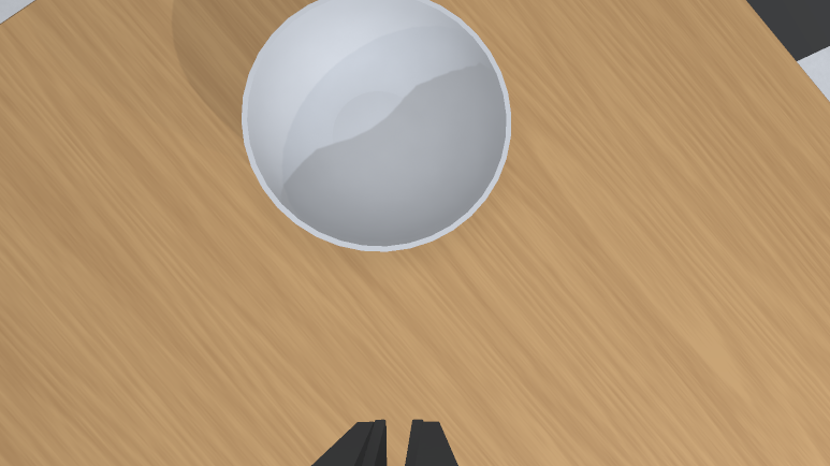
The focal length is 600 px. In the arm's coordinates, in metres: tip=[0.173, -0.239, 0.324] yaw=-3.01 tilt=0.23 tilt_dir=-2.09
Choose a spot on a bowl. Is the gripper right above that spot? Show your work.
Bowl: at (376, 119)
Where the gripper would land: (379, 314)
Error right in the picture ≈ -0.003 m
Error up in the picture ≈ 0.125 m
Picture right, in the arm's axes = (cos(yaw), sin(yaw)) = (cos(-3.01), sin(-3.01)) = (-0.991, -0.131)
Picture up, in the arm's axes = (-sin(yaw), cos(yaw)) = (0.131, -0.991)
Move = error right * picture right + error up * picture up = -0.003 * (-0.991, -0.131) + 0.125 * (0.131, -0.991) = (0.019, -0.123) m
Goal = tip + move = (0.173, -0.239) + (0.019, -0.123) = (0.192, -0.362) m
Length of the move = sqrt(0.019^2 + (-0.123)^2) = 0.124 m
Lined up (within 0.02 m)? 0.124 >= 0.02, so no
